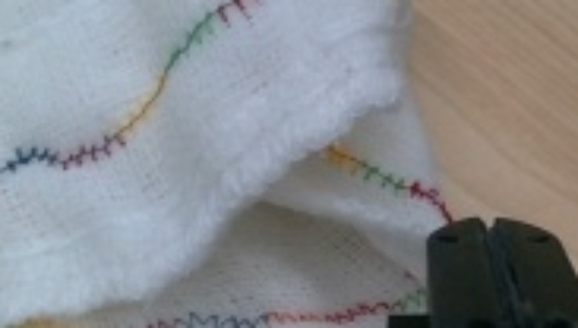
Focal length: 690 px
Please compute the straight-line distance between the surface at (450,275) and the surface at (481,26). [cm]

9.7

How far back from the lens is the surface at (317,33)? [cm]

11.2

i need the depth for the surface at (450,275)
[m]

0.082

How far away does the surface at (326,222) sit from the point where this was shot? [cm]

10.9

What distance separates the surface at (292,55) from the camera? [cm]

11.5

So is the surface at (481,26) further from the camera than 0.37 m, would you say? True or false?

False.

